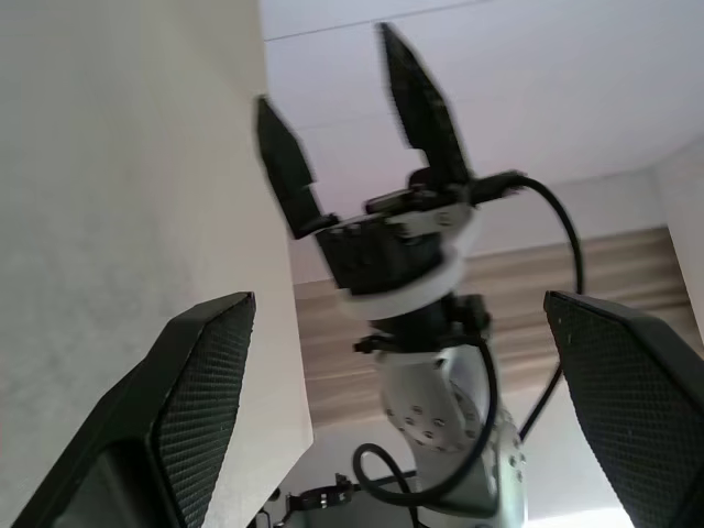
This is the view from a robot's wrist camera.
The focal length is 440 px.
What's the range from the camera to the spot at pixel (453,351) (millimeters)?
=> 201
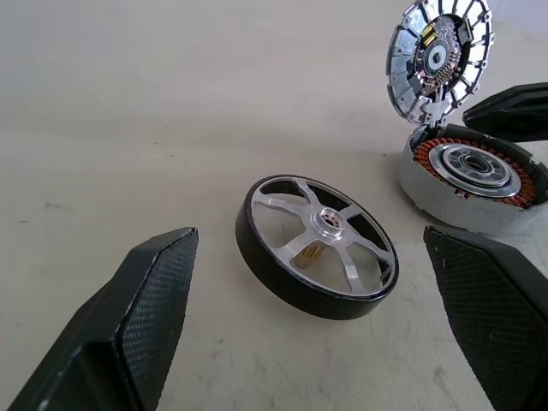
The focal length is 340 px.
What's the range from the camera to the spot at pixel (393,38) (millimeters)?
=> 211
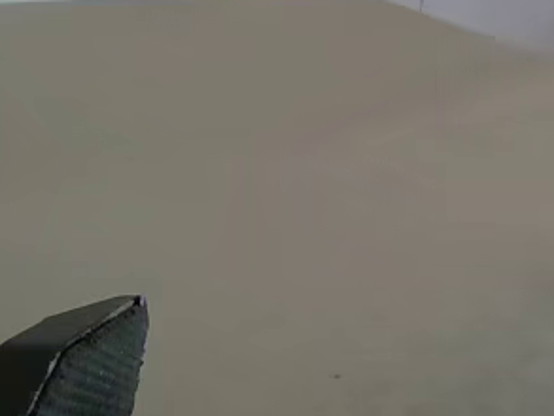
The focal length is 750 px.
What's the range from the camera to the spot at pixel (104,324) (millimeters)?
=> 88
